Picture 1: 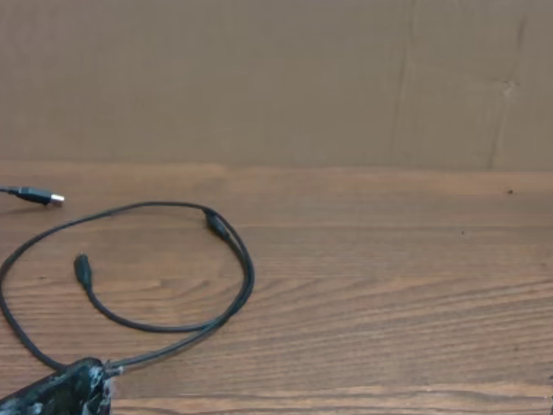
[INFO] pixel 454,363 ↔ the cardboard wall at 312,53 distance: 400 millimetres
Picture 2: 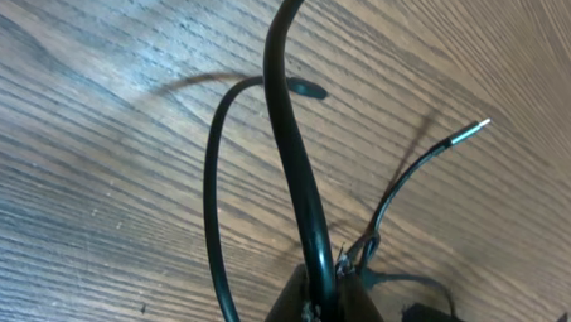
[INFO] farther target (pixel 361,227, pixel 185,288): pixel 361,227
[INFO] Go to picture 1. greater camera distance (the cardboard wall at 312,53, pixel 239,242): the cardboard wall at 312,53
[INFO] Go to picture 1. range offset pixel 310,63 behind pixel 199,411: 285 millimetres
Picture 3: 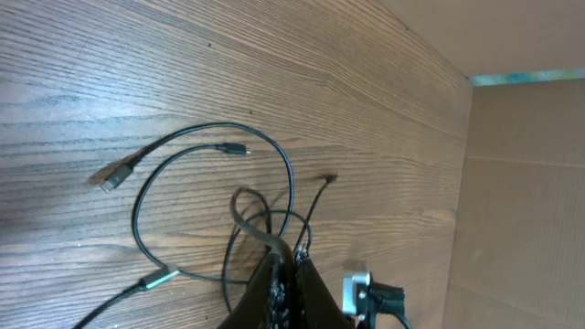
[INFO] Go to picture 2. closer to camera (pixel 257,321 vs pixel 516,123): pixel 257,321
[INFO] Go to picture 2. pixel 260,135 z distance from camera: 229 millimetres
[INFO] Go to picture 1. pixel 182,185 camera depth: 568 millimetres
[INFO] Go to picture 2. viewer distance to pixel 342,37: 238 millimetres
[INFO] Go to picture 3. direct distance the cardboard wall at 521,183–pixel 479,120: 208 millimetres
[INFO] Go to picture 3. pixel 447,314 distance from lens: 893 millimetres
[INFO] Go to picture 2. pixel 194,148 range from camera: 214 millimetres
